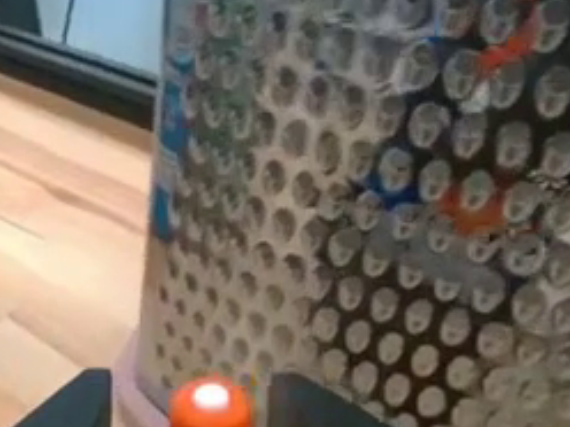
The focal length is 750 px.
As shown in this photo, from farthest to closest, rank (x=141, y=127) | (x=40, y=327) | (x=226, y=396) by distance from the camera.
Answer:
(x=141, y=127) → (x=40, y=327) → (x=226, y=396)

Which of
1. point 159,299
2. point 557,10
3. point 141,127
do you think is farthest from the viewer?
point 141,127

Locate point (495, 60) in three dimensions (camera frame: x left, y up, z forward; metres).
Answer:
(-0.031, 0.023, 0.125)

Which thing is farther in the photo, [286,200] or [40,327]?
[40,327]

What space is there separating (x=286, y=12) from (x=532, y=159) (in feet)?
0.159

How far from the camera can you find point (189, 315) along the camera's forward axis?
188 mm

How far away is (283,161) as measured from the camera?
151 mm

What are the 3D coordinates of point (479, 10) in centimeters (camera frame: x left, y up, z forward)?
(-2.8, 3.0, 12.2)

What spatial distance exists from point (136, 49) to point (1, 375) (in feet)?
7.768

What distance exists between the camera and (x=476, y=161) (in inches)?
5.26

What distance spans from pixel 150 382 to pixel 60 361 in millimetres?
43

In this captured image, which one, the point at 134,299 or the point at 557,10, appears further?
the point at 134,299

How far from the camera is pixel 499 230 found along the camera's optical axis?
137mm

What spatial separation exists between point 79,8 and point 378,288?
2856mm

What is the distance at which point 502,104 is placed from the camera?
0.415 ft

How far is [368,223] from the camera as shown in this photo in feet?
0.484

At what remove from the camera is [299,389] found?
0.097 metres

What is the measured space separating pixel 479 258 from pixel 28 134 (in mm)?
274

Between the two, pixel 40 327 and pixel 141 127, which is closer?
pixel 40 327

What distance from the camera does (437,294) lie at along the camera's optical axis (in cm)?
14.8

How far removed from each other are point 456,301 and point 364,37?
5.2 centimetres

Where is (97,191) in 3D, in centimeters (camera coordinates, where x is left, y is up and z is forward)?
(8.2, 1.0, 31.9)

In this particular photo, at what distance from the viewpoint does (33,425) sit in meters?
0.078
